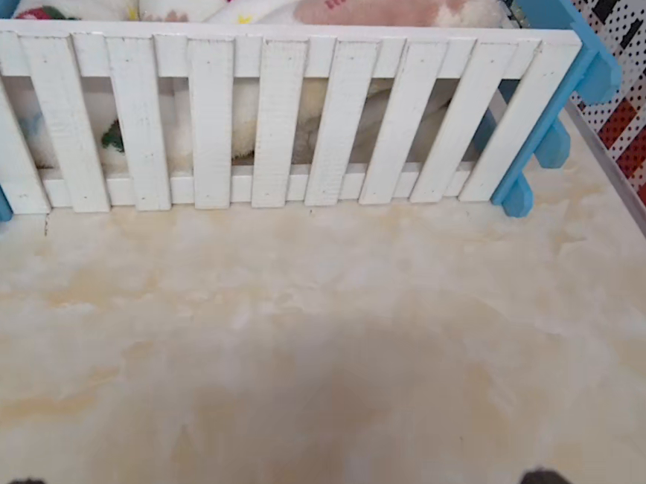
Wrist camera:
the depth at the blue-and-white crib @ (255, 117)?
0.249 m
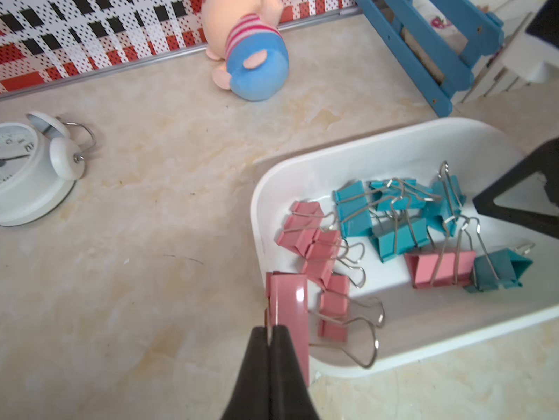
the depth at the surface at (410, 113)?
0.322 m
